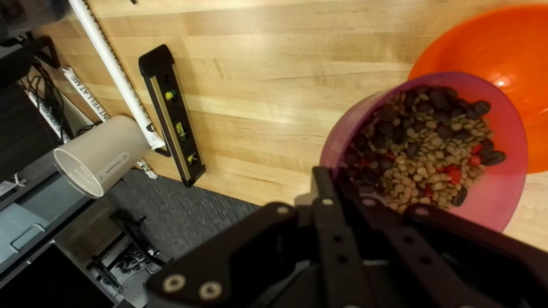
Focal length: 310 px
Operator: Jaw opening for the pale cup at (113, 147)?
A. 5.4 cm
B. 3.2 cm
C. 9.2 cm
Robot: C
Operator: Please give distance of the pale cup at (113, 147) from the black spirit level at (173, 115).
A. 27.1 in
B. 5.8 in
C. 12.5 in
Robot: B
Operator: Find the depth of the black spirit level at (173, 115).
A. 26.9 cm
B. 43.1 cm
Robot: B
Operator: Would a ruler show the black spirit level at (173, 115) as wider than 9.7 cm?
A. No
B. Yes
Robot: A
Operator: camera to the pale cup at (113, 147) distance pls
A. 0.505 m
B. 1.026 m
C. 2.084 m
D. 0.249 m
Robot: A
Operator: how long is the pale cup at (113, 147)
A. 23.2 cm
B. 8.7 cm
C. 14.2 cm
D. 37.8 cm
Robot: C
